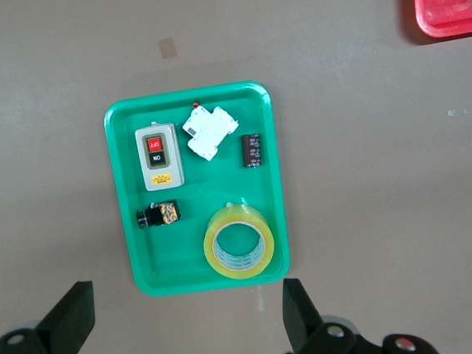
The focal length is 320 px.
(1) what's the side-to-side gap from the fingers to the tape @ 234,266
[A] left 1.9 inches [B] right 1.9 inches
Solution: B
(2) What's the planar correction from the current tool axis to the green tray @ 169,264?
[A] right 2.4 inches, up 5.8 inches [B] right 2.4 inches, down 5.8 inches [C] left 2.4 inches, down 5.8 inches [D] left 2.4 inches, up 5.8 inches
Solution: C
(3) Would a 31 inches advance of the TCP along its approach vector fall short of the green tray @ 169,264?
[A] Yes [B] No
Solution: B
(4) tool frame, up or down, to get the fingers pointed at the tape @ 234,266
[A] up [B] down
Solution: B
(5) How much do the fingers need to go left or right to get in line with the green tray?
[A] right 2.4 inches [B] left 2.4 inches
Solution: B
